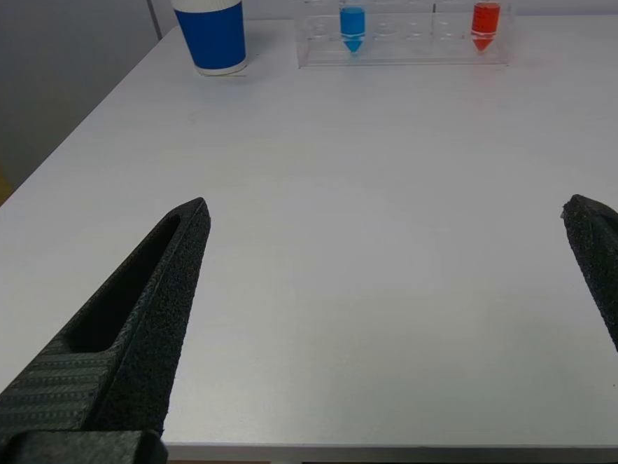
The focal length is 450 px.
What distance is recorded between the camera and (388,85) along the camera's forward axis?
46.3cm

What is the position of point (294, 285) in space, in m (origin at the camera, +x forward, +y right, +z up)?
(0.276, -0.008, -0.032)

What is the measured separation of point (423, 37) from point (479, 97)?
0.114m

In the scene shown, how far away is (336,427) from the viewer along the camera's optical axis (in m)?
0.210

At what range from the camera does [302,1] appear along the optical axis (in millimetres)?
593

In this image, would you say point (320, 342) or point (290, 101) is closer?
point (320, 342)

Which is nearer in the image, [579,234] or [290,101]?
[579,234]

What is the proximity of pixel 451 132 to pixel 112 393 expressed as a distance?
36.9 centimetres

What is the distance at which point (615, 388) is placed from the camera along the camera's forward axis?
20.5 centimetres

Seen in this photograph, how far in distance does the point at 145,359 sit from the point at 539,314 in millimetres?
224

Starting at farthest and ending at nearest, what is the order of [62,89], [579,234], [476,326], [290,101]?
1. [62,89]
2. [290,101]
3. [476,326]
4. [579,234]

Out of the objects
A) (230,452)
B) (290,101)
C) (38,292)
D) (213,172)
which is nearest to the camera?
(230,452)

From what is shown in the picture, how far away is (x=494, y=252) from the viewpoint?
10.95 inches

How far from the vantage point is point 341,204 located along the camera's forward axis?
0.327 meters

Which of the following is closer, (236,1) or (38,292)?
(38,292)

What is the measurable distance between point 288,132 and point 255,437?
0.271m

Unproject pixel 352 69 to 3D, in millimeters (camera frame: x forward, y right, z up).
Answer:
(504, 50, 184)

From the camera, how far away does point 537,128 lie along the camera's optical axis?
0.379 m

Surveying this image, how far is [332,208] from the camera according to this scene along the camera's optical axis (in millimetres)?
326

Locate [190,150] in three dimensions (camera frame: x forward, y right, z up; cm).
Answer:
(40.3, -10.2, 7.1)

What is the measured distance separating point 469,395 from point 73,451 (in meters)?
0.193

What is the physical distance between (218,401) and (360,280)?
0.103 m

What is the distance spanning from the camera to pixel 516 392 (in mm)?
210
